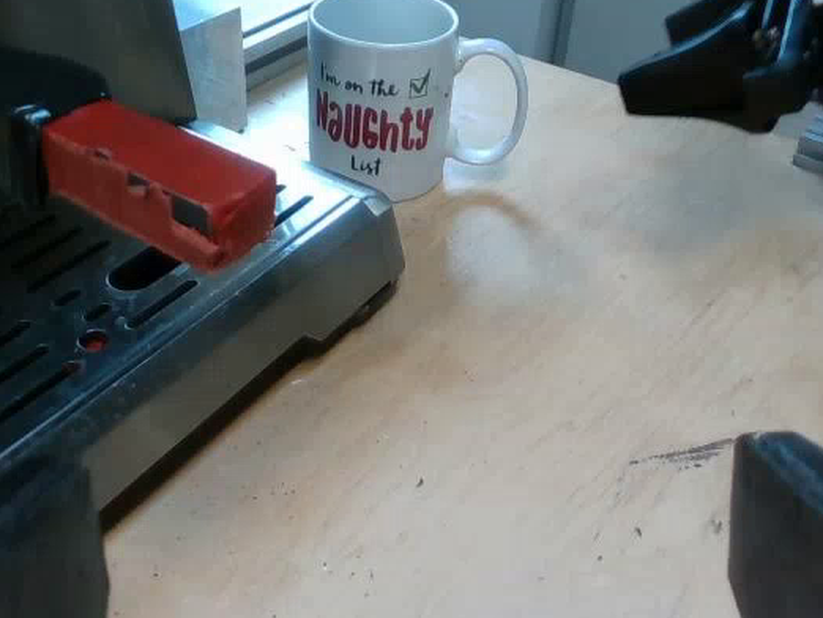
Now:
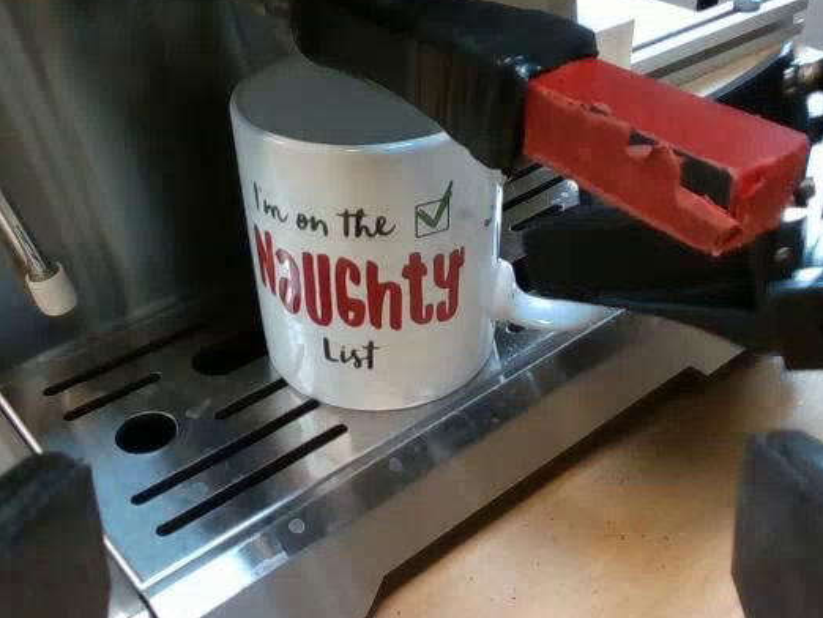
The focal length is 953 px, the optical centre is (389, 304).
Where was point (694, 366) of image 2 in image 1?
[309, 335]
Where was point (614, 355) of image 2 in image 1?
[230, 336]
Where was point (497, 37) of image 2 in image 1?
[11, 85]
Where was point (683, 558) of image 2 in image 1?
[308, 507]
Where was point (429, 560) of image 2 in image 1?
hidden
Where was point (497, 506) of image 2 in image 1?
[138, 493]
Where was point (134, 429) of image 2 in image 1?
out of view
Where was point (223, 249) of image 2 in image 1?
out of view
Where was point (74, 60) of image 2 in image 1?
out of view
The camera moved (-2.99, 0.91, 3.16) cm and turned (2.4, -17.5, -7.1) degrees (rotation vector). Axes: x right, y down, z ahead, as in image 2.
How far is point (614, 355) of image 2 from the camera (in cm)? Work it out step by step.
Same point in image 1: (230, 336)
Lens distortion: small
Corrected for the turn = (230, 336) rotated by (-2.4, 17.5, 7.1) degrees = (517, 374)
Disparity in x = 517 - 614 = -97 px
Pixels from centre = 517 - 389 = 128 px
Depth = (focal length * move right - pixels from centre * move ahead) / disparity = (953 * (-2.99) - 128 * 3.16) / (-97) = (-2849.47 - 404.48) / (-97) = -3253.95 / (-97) = 33.5 cm
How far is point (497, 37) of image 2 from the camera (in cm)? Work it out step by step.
Same point in image 1: (11, 85)
Lens distortion: small
Corrected for the turn = (11, 85) rotated by (-2.4, 17.5, 7.1) degrees = (346, 115)
Disparity in x = 346 - 497 = -151 px
Pixels from centre = 346 - 389 = -43 px
Depth = (focal length * move right - pixels from centre * move ahead) / disparity = (953 * (-2.99) - (-43) * 3.16) / (-151) = (-2849.47 - (-135.88)) / (-151) = -2713.59 / (-151) = 18.0 cm
